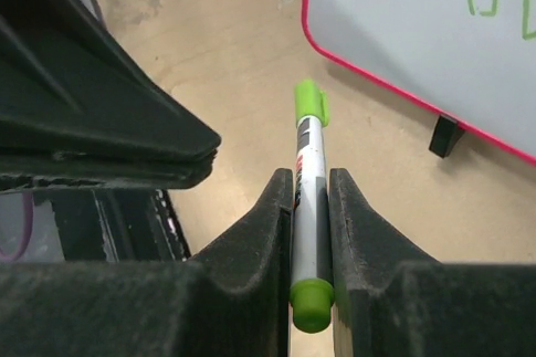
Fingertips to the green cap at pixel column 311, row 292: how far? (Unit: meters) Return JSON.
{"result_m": 0.055}
